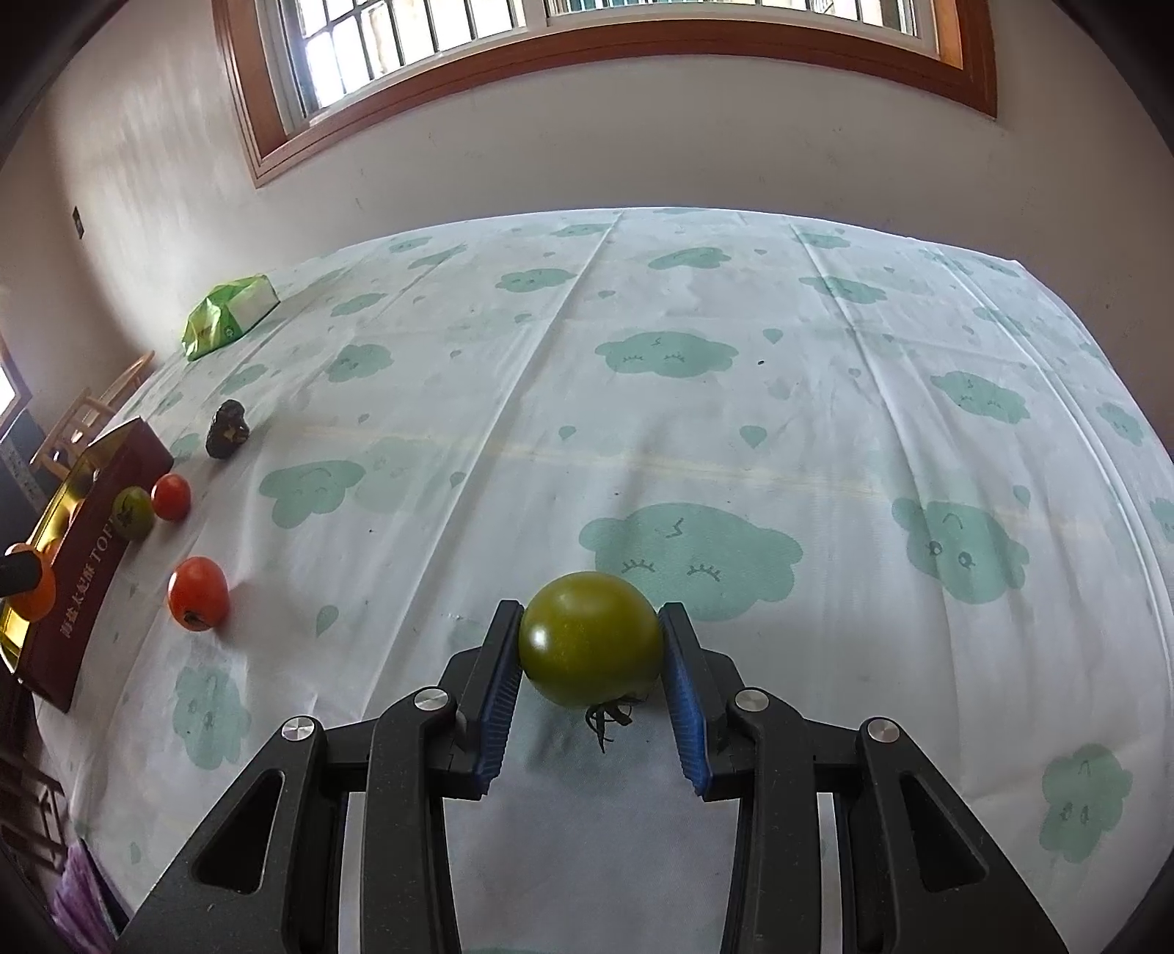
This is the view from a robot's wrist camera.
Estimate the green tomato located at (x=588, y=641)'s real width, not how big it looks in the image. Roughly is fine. 3 cm
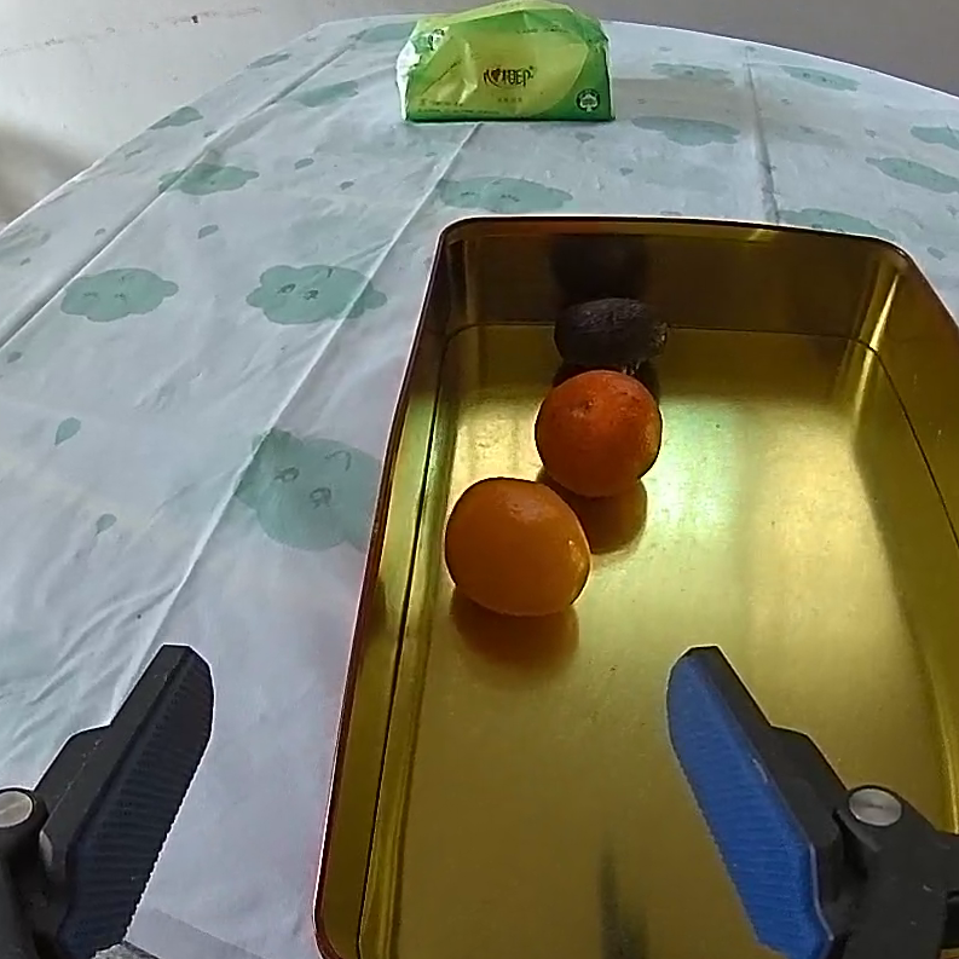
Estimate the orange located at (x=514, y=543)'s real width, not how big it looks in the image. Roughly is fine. 4 cm
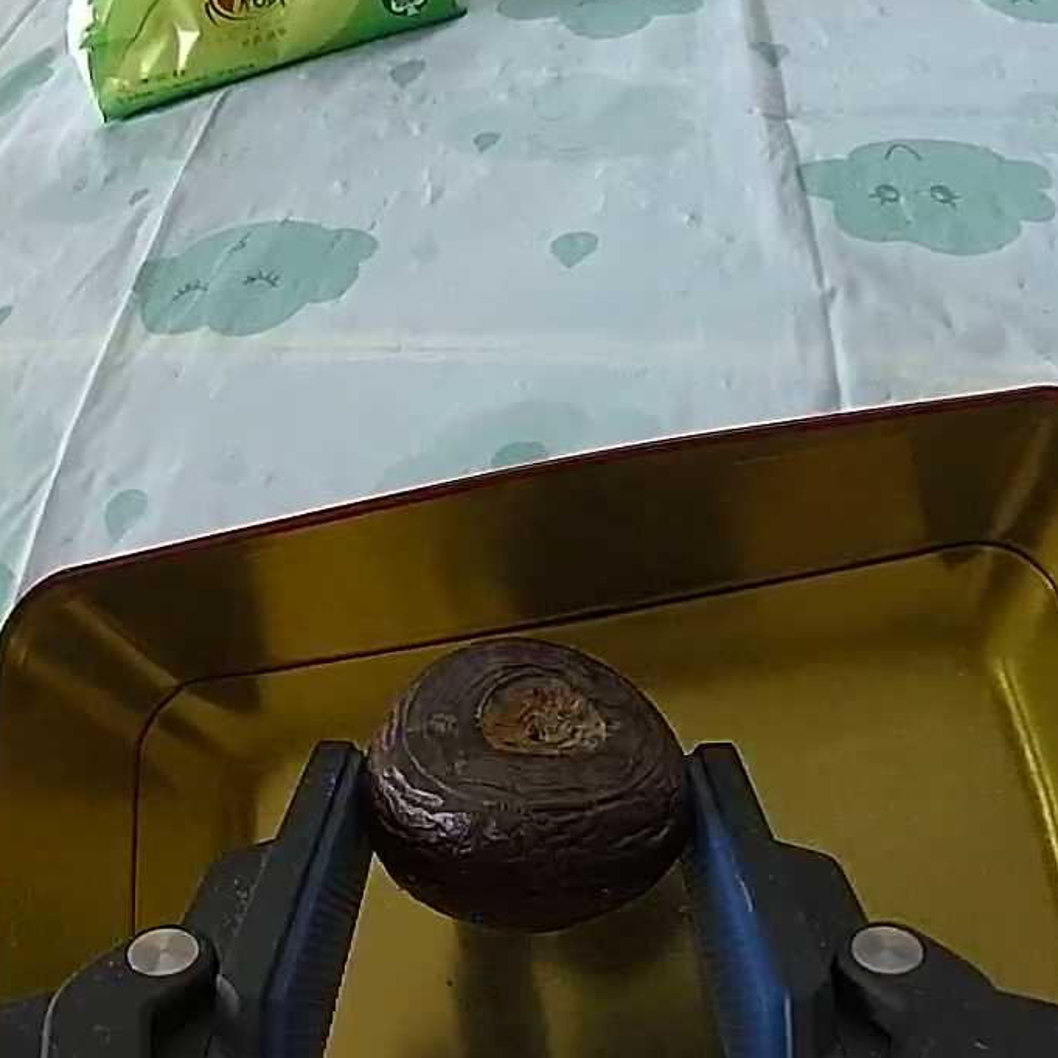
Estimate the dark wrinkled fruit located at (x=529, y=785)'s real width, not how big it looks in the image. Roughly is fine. 4 cm
